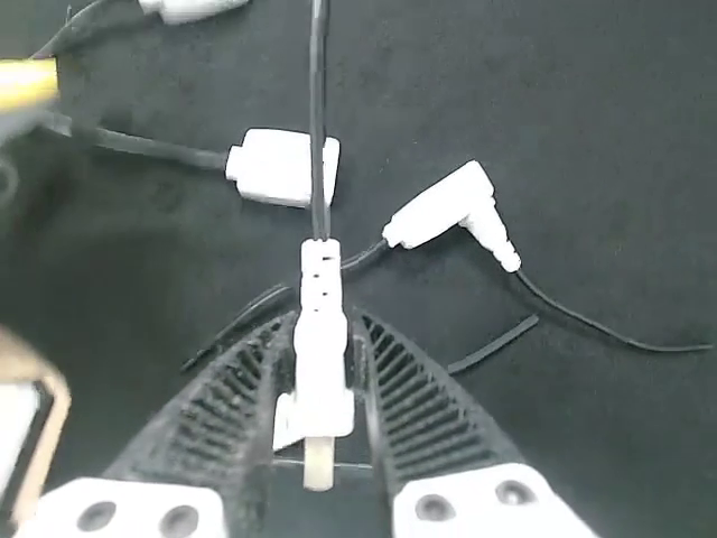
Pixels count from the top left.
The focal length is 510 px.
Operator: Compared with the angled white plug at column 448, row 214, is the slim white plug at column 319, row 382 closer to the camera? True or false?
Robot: True.
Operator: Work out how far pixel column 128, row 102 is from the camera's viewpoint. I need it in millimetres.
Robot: 279 millimetres.
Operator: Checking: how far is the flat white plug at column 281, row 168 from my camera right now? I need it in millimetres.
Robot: 261 millimetres.
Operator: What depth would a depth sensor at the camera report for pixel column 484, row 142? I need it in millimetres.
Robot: 291 millimetres.
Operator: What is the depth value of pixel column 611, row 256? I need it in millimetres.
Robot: 289 millimetres.
